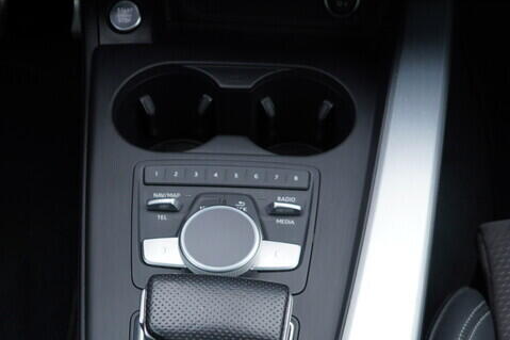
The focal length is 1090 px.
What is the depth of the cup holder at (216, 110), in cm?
95.3
